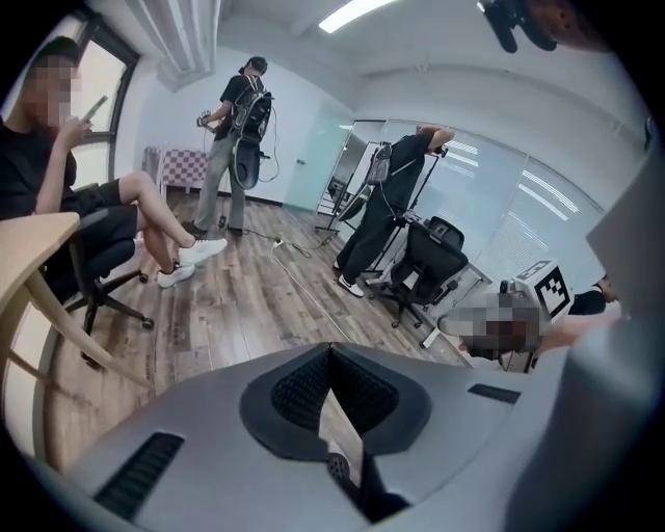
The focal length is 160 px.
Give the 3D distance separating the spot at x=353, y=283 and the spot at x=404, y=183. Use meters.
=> 1.028 meters
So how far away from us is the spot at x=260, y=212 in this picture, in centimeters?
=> 244.2 centimeters
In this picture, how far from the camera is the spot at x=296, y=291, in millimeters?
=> 1294 millimeters
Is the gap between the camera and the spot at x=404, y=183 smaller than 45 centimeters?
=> No
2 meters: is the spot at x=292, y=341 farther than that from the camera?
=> No
